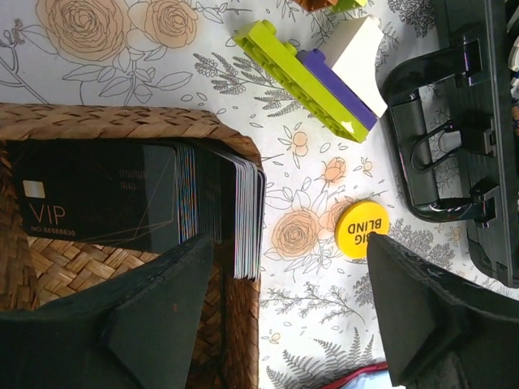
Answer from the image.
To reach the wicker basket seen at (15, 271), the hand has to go left.
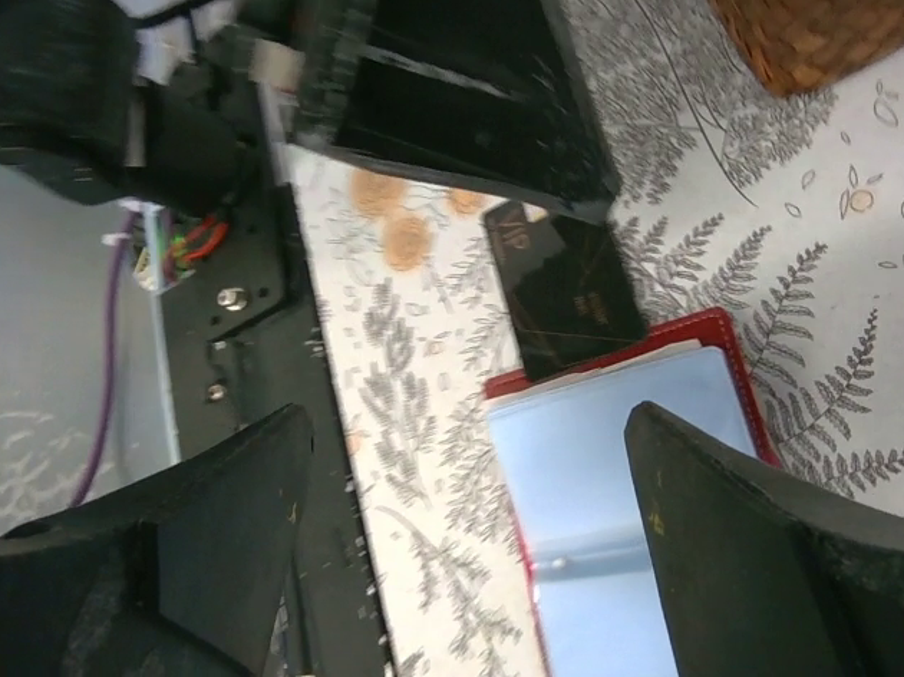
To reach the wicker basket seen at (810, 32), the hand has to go right.
